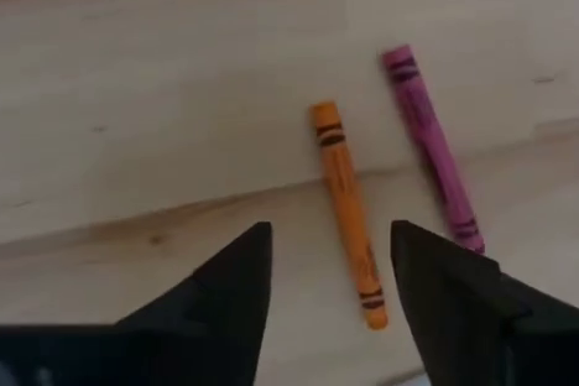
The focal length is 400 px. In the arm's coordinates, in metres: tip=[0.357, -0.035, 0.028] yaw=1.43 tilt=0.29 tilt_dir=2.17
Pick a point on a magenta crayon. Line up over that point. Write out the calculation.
Magenta crayon: at (418, 115)
Where the gripper would land: (310, 209)
Error right in the image ≈ 0.036 m
Error up in the image ≈ 0.032 m
Image right, in the arm's axes = (cos(yaw), sin(yaw)) = (cos(1.43), sin(1.43)) = (0.140, 0.990)
Image up, in the arm's axes = (-sin(yaw), cos(yaw)) = (-0.990, 0.140)
Move = error right × image right + error up × image up = 0.036 × (0.140, 0.990) + 0.032 × (-0.990, 0.140) = (-0.027, 0.040) m
Goal = tip + move = (0.357, -0.035) + (-0.027, 0.040) = (0.330, 0.005) m
Length of the move = √((-0.027)² + 0.040²) = 0.048 m
Lined up to begin with (within 0.02 m)? 0.048 ≥ 0.02, so no
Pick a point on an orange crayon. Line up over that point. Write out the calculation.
Orange crayon: at (337, 158)
Where the gripper would land: (310, 209)
Error right in the image ≈ 0.008 m
Error up in the image ≈ 0.018 m
Image right, in the arm's axes = (cos(yaw), sin(yaw)) = (cos(1.43), sin(1.43)) = (0.140, 0.990)
Image up, in the arm's axes = (-sin(yaw), cos(yaw)) = (-0.990, 0.140)
Move = error right × image right + error up × image up = 0.008 × (0.140, 0.990) + 0.018 × (-0.990, 0.140) = (-0.017, 0.010) m
Goal = tip + move = (0.357, -0.035) + (-0.017, 0.010) = (0.340, -0.025) m
Length of the move = √((-0.017)² + 0.010²) = 0.01972 m
Lined up to begin with (within 0.02 m)? 0.01972 < 0.02, so yes
